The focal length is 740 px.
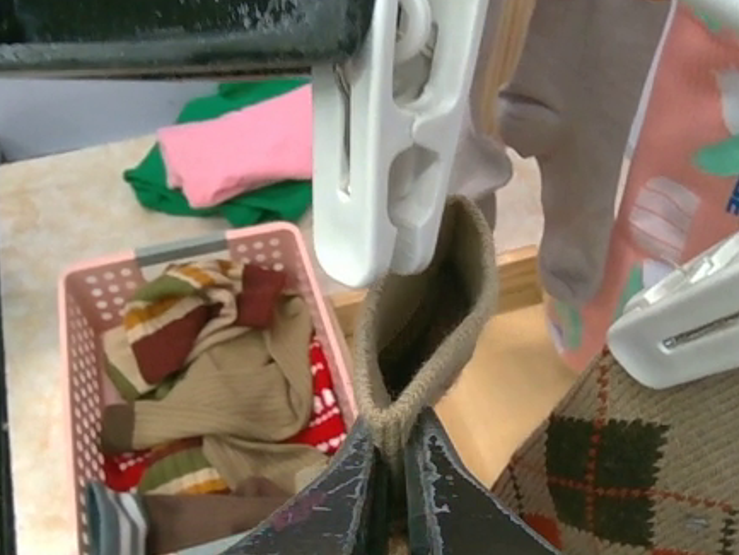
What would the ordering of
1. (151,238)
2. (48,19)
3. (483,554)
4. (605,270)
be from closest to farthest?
(483,554)
(48,19)
(605,270)
(151,238)

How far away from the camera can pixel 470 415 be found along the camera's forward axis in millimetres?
637

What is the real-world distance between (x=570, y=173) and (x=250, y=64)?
39.9 cm

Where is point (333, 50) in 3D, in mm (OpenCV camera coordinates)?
(-4, -30, 99)

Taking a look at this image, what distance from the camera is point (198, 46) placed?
11.0 cm

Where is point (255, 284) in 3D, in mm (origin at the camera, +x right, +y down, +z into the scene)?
(-102, 7, 676)

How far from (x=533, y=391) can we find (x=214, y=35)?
0.59 meters

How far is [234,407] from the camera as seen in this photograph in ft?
1.96

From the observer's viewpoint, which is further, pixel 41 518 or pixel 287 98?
pixel 287 98

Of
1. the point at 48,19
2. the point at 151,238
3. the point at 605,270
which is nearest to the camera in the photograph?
the point at 48,19

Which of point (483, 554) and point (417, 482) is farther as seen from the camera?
point (417, 482)

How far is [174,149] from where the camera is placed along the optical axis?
79.5 centimetres

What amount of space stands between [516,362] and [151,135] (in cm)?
52.0

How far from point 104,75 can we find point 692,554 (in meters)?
0.16

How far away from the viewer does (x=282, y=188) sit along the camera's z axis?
2.654ft

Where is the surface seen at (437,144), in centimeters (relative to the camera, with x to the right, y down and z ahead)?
(1.1, -2.0, 11.3)

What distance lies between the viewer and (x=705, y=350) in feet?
0.43

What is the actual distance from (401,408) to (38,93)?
2.981 feet

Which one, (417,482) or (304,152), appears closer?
(417,482)

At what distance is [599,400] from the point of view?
16.3 cm

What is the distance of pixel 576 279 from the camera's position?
0.54 metres

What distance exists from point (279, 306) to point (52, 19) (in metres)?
0.55

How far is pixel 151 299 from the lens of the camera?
631mm
